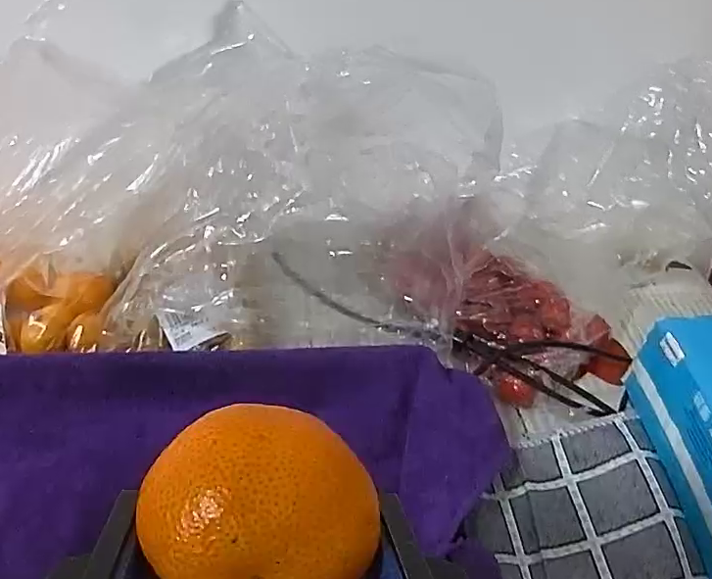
the point at (634,125) z distance from camera:
36 cm
the point at (486,356) camera distance:
35 cm
lens-to-point at (469,478) distance:
26 cm
the point at (283,498) observed depth:
9 cm
camera range to the point at (593,137):
41 cm
point-to-point distance the point at (469,478)–the point at (486,356):
10 cm
